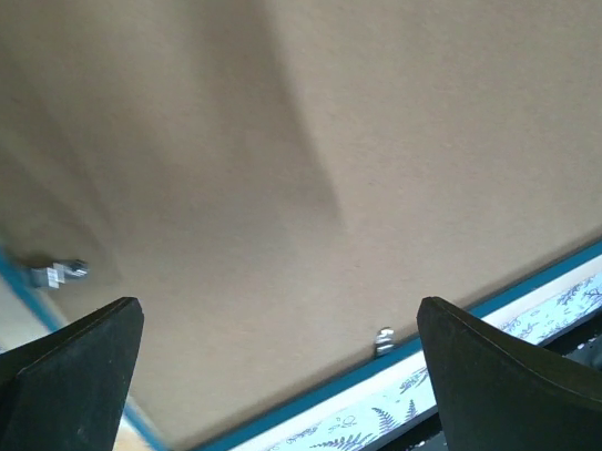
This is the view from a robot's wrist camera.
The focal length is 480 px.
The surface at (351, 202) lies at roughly 193 mm from the camera.
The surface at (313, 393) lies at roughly 248 mm from the camera.
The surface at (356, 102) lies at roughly 171 mm from the camera.
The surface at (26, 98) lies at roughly 129 mm from the camera.
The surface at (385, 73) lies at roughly 169 mm from the camera.
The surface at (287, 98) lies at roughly 159 mm from the camera.
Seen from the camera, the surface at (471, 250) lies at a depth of 240 mm.
